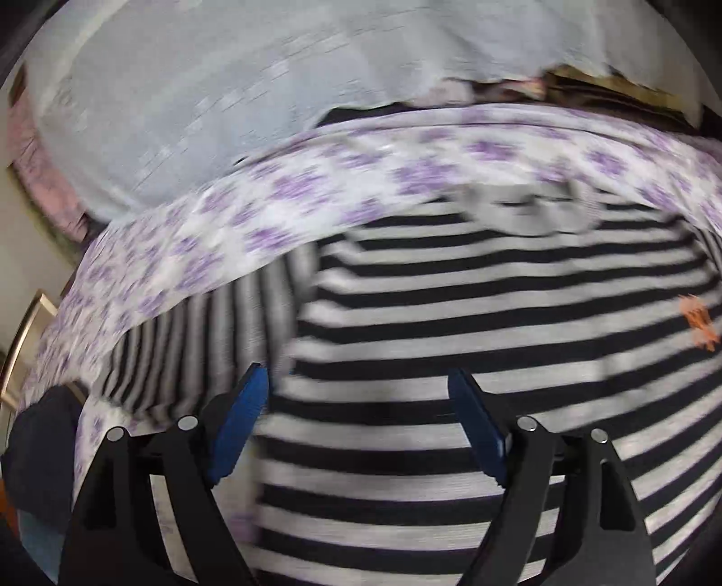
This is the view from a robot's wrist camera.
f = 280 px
point [509, 330] depth: 0.151 m.
point [173, 102] vs point [557, 345] closest: Point [557, 345].
point [320, 331] range from camera: 0.184 m.
